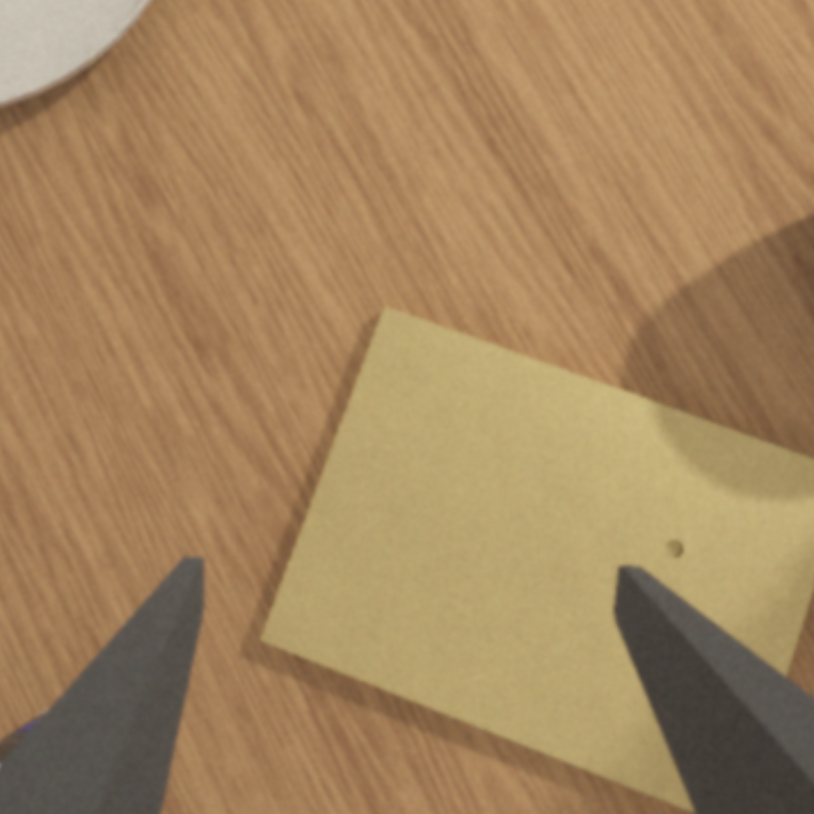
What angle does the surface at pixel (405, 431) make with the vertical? about 90°
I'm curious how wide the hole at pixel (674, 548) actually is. about 0.6 cm
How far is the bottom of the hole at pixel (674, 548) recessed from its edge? about 0.3 cm
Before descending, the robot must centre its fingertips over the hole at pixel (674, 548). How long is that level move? about 9.3 cm
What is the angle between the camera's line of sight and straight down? about 5°
